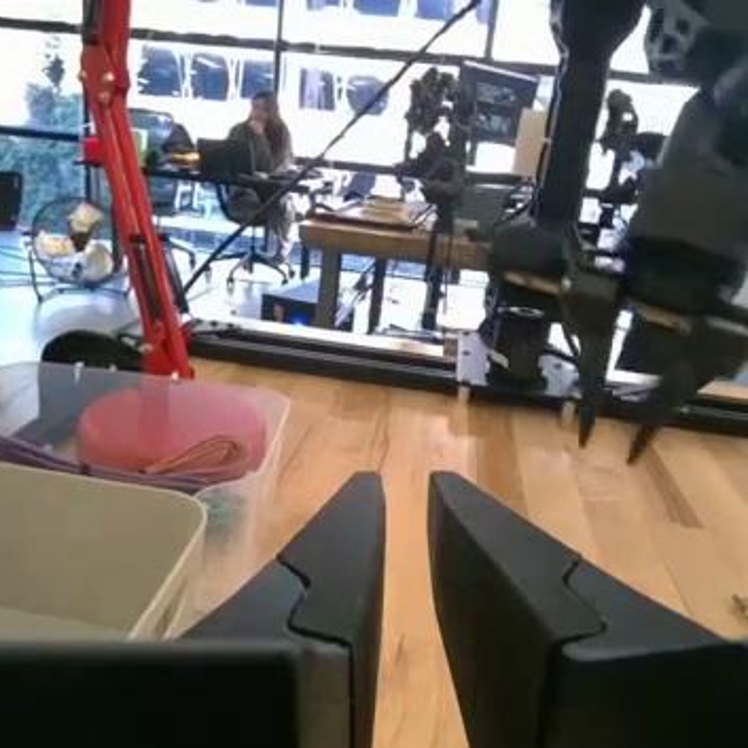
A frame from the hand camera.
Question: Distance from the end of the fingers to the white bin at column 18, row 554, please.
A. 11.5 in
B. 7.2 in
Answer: A.

